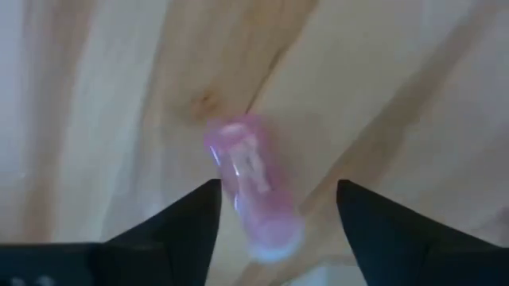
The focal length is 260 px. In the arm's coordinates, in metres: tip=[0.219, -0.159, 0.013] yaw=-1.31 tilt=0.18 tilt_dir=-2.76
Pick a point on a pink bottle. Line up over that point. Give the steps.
Pink bottle: pixel (254, 184)
Going straight down, the gripper lands at: (278, 173)
Error right in the image ≈ -0.011 m
Error up in the image ≈ -0.003 m
Image right, in the arm's axes = (cos(yaw), sin(yaw)) = (cos(-1.31), sin(-1.31)) = (0.258, -0.966)
Image up, in the arm's axes = (-sin(yaw), cos(yaw)) = (0.966, 0.258)
Move = error right × image right + error up × image up = -0.011 × (0.258, -0.966) + (-0.003) × (0.966, 0.258) = (-0.006, 0.010) m
New position = tip + move = (0.219, -0.159) + (-0.006, 0.010) = (0.213, -0.149) m
Distance to move = √((-0.006)² + 0.010²) = 0.012 m
Lined up before moving (within 0.02 m)? 0.012 < 0.02, so yes
